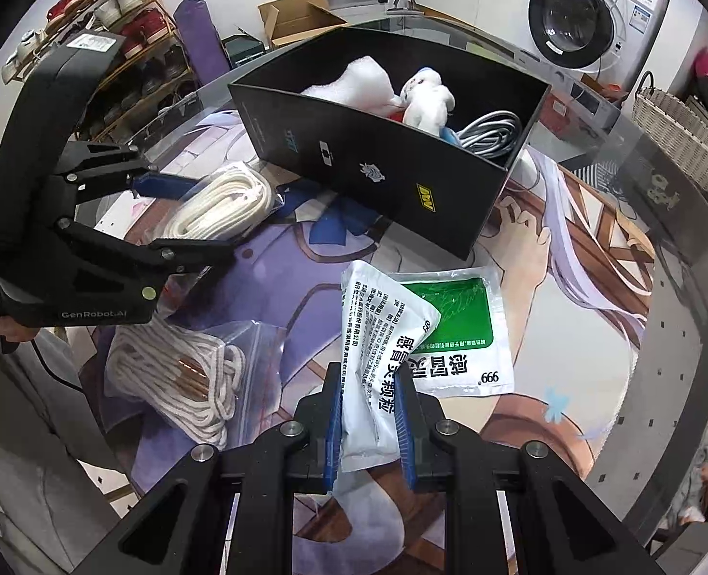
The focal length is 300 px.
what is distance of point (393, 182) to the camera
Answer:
about 0.143 m
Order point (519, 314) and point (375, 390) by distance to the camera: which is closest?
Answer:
point (375, 390)
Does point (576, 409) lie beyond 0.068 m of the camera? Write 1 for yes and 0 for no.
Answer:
1
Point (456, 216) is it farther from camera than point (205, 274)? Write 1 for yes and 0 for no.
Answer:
0
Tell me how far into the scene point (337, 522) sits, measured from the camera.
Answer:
about 0.112 m
